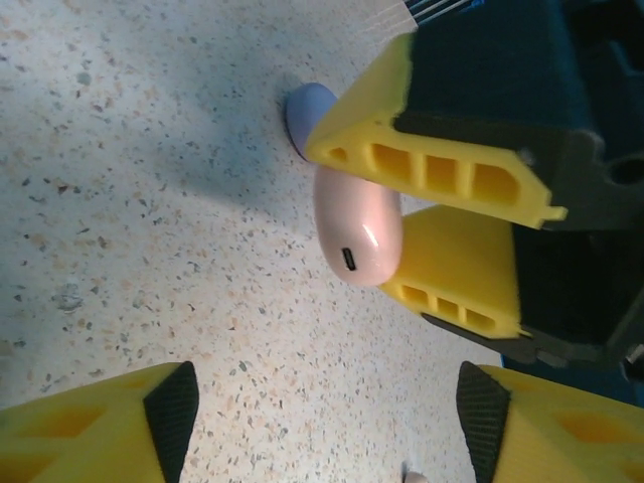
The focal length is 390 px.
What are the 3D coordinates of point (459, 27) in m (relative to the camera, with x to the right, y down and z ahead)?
(0.032, -0.049, 0.090)

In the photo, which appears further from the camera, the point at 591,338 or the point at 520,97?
the point at 591,338

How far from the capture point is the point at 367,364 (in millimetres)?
248

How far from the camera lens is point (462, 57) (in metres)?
0.08

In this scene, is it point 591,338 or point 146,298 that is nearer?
point 591,338

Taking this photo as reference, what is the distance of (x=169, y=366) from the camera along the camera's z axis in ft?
0.28

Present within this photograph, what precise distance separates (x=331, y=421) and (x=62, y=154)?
6.68 inches

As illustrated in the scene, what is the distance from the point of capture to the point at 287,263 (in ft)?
0.65

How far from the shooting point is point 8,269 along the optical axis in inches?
3.90

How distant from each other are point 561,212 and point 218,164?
0.14 meters

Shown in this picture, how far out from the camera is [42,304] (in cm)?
10.4

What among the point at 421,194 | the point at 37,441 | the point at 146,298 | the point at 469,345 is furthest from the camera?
the point at 469,345

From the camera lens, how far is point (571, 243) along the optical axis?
0.13 meters

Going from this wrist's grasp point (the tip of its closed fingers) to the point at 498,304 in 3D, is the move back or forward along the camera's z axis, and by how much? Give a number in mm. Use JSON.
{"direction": "forward", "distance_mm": 28}

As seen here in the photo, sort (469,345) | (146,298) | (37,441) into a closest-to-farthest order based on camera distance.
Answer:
(37,441) < (146,298) < (469,345)

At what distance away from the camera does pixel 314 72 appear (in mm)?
267

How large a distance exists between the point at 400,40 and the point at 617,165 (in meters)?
0.06

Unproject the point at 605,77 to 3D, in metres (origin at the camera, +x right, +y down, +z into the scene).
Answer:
(0.053, -0.030, 0.072)

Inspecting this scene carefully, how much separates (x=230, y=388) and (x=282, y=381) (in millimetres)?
31

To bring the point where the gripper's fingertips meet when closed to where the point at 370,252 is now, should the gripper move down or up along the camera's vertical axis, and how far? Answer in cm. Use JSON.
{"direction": "up", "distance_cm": 3.1}

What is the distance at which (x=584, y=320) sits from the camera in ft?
0.37

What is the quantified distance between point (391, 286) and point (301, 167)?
0.378 ft

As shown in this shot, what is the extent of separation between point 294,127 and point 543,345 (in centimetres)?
16.0

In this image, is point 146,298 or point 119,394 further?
point 146,298

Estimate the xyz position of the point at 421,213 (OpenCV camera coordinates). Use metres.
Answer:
(0.038, -0.010, 0.149)

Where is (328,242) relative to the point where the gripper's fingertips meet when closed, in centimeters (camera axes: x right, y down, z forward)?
(0.1, -3.4, 2.0)

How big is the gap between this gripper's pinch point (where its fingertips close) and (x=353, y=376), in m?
0.15
